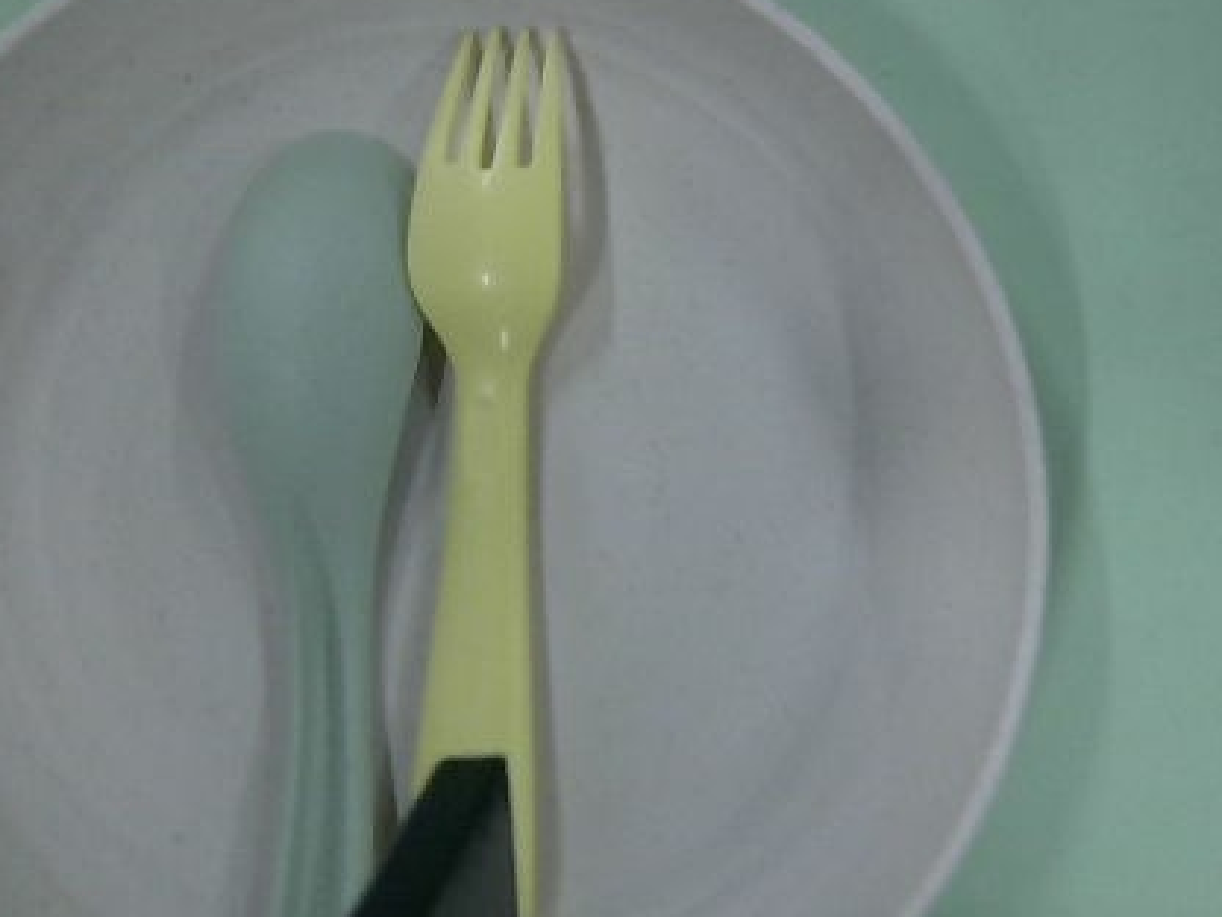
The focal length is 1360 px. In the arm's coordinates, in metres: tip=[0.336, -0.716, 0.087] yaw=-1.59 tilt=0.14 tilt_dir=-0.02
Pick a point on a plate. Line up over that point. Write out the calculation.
Plate: pixel (794, 477)
Where the gripper would land: (889, 635)
Error right in the picture ~ -0.017 m
Error up in the picture ~ 0.029 m
Picture right, in the arm's axes = (cos(yaw), sin(yaw)) = (cos(-1.59), sin(-1.59)) = (-0.019, -1.000)
Picture up, in the arm's axes = (-sin(yaw), cos(yaw)) = (1.000, -0.019)
Move = error right * picture right + error up * picture up = -0.017 * (-0.019, -1.000) + 0.029 * (1.000, -0.019) = (0.029, 0.016) m
New position = tip + move = (0.336, -0.716) + (0.029, 0.016) = (0.365, -0.700) m
Length of the move = sqrt(0.029**2 + 0.016**2) = 0.033 m
Already lined up (within 0.02 m)? 0.033 >= 0.02, so no
